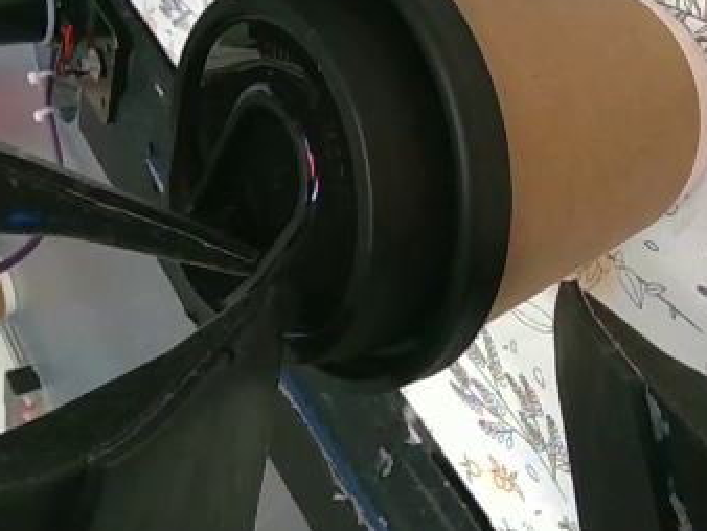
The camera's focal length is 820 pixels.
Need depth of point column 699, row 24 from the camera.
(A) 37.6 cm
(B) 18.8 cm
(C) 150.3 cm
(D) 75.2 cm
(B)
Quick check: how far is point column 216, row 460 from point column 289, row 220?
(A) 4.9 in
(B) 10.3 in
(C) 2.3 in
(C)
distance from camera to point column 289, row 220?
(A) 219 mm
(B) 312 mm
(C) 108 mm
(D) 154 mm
(D)
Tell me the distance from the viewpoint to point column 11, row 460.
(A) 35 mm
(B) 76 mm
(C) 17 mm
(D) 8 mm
(B)
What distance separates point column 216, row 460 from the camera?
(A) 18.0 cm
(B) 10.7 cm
(B)
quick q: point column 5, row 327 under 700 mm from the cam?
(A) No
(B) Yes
(A)
